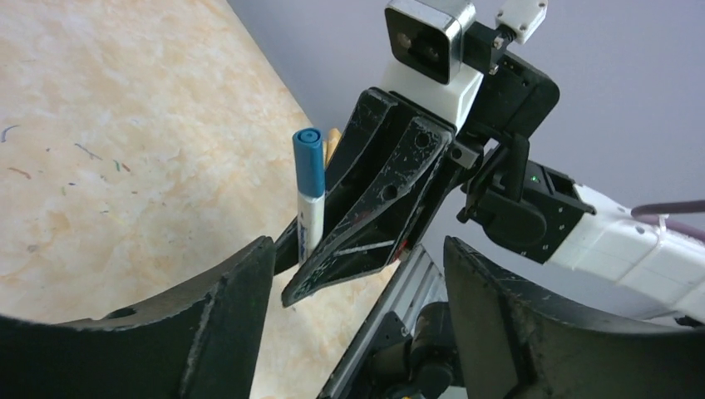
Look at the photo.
Has the surface at column 434, row 149 got more than 400 millimetres of space between it and the camera? True or false?
false

The surface at column 667, row 86 vs the surface at column 444, row 364, which is nearer the lens?
the surface at column 444, row 364

what is distance of the surface at column 94, row 141 to the camera
Roughly is fine. Don't use digits.
three hundred thirty-eight millimetres

Give me the depth of the surface at column 497, row 153. Roughly is fine. Don't use digits.
two hundred sixty-nine millimetres

